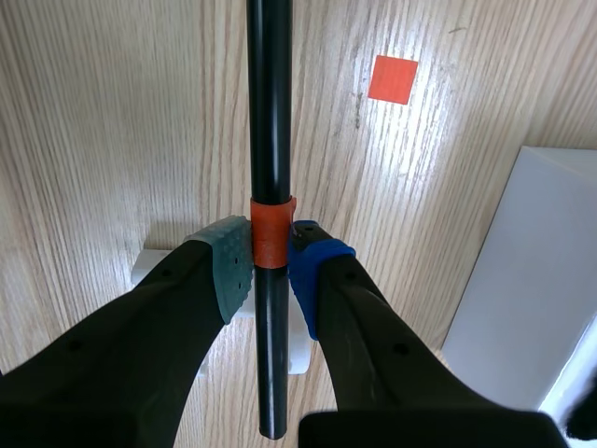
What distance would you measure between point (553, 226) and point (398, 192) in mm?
72

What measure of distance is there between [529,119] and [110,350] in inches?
7.96

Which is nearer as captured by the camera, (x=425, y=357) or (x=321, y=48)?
(x=425, y=357)

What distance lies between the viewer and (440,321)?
246mm

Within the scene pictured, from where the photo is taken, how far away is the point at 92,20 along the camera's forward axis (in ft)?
0.457

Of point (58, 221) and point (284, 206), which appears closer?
point (284, 206)

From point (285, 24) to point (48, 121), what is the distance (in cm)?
12.4

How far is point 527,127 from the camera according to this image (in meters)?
0.183

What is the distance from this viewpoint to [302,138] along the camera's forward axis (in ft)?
0.568

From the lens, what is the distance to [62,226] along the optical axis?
0.590 ft

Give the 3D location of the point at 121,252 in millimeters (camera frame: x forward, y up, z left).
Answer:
(192, -16, 97)

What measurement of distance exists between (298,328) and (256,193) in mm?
83

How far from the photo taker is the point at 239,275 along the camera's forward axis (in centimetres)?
11.0

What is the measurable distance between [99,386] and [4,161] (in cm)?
15.5

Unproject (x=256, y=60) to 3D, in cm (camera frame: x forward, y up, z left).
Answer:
(9.2, 4.1, 1.2)

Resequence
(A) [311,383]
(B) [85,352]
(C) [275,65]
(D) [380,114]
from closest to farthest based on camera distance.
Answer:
(B) [85,352], (C) [275,65], (D) [380,114], (A) [311,383]

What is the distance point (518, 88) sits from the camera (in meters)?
0.172

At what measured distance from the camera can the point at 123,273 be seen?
198mm

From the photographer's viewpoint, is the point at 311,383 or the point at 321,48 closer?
the point at 321,48

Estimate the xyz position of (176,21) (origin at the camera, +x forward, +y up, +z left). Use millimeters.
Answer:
(143, 79, 51)

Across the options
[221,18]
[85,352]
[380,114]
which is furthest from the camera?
[380,114]

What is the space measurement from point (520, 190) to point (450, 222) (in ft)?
0.127

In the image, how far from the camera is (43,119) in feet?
0.507
